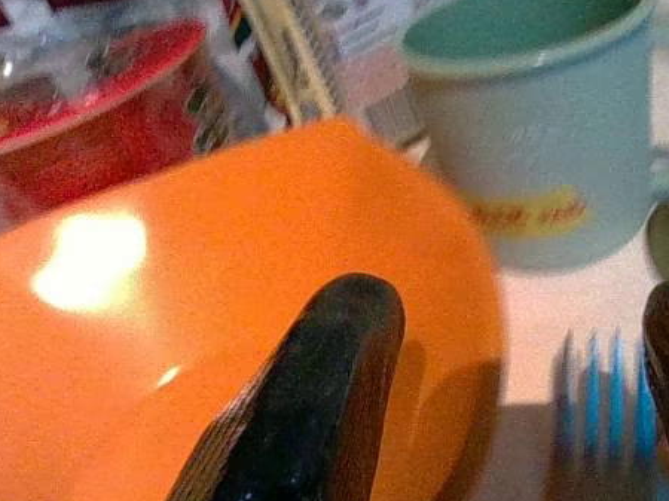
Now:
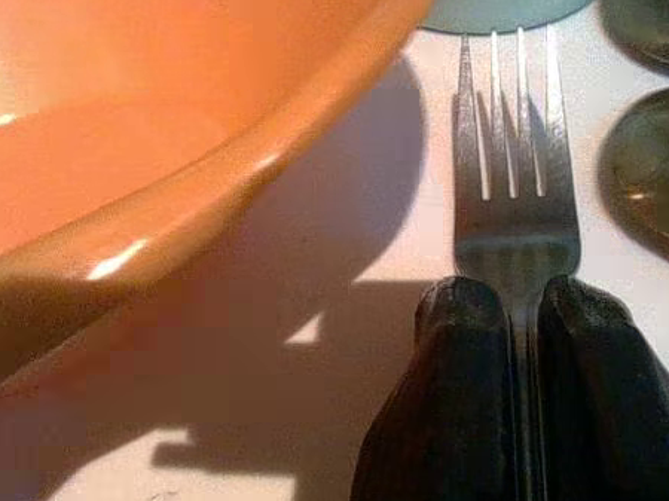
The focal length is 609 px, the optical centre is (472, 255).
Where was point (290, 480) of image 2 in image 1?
out of view
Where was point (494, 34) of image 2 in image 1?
[555, 276]
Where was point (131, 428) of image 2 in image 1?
out of view
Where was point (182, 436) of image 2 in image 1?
out of view
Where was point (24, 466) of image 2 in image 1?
out of view
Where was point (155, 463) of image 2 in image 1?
out of view
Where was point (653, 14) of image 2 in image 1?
out of view
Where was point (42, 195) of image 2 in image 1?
hidden
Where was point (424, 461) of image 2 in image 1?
on the gripper
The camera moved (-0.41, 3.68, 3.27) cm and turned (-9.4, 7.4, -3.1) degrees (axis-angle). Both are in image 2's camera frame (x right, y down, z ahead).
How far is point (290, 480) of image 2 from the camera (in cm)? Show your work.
Same point in image 1: out of view, so can't triangulate
Depth by eye ~ 9.5 cm
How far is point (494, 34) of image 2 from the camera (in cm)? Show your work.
Same point in image 1: (555, 276)
Lens distortion: small
With the camera's turn undone = (555, 276) rotated by (9.4, -7.4, 3.1) degrees = (477, 178)
Shift in y = 178 - 34 = 144 px
Pixels from centre = 178 - 255 = -77 px
Depth = (focal length * move down - pixels from centre * move ahead) / shift = (609 * 3.68 - (-77) * 3.27) / 144 = (2241.12 - (-251.79)) / 144 = 2492.91 / 144 = 17.3 cm
